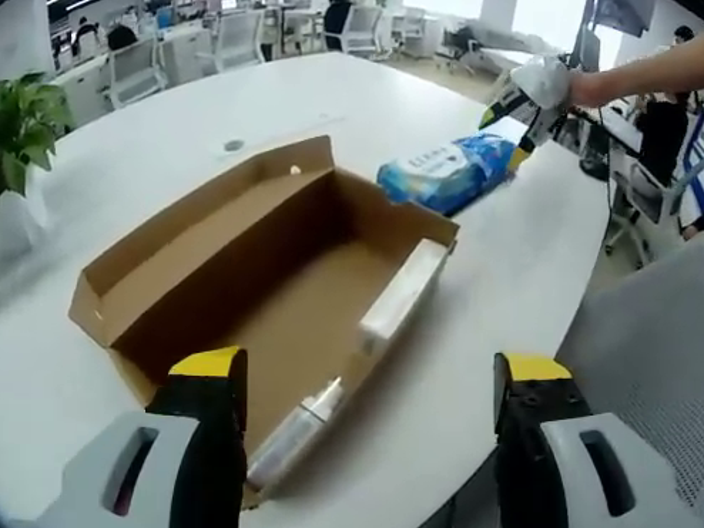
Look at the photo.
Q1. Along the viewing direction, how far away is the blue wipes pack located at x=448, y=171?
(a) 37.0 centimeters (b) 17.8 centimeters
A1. (a)

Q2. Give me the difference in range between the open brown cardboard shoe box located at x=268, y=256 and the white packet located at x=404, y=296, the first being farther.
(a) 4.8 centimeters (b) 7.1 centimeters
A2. (a)

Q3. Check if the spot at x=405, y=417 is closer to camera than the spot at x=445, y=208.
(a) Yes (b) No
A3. (a)

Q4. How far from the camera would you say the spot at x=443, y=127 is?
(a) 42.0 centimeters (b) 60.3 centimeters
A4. (b)

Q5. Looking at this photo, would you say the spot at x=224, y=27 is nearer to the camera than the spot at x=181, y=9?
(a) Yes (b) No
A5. (a)

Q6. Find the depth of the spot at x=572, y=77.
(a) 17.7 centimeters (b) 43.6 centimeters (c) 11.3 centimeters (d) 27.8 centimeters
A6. (d)

